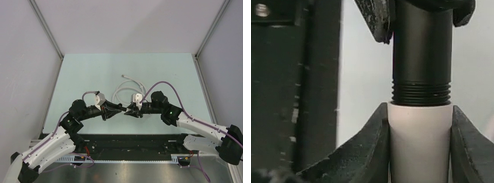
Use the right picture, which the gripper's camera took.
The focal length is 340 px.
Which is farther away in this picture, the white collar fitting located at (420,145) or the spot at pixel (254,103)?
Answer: the spot at pixel (254,103)
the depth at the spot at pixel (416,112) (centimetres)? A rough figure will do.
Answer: 11 centimetres
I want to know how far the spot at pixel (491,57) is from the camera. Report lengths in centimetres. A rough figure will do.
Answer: 38 centimetres
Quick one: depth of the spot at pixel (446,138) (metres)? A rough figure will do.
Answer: 0.12 metres
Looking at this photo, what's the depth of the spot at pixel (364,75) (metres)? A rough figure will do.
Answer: 0.38 metres
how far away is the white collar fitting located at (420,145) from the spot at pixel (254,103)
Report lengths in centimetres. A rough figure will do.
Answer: 28 centimetres
